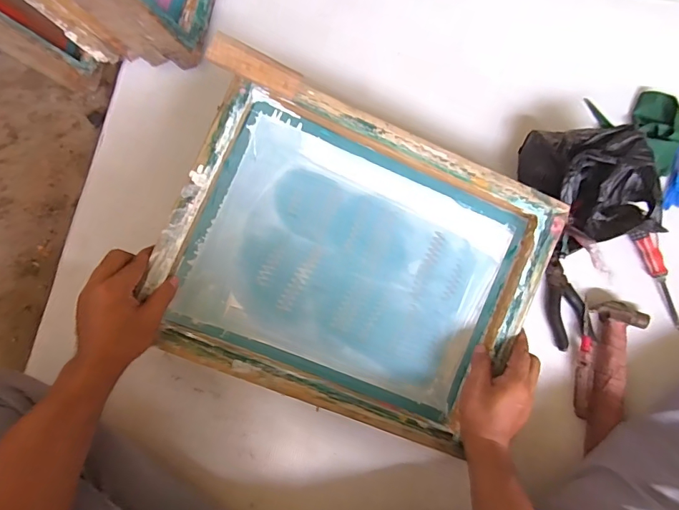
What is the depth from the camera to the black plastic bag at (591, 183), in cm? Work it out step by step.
Opposite edges: (517, 179), (659, 179)
Physical span across the view ≈ 20.5 cm
Span in the image = 659 - 517 = 142 px
Focal length ≈ 430 px
Depth = focal length × physical span / span in the image = 430 × 20.5 / 142 = 62.1 cm
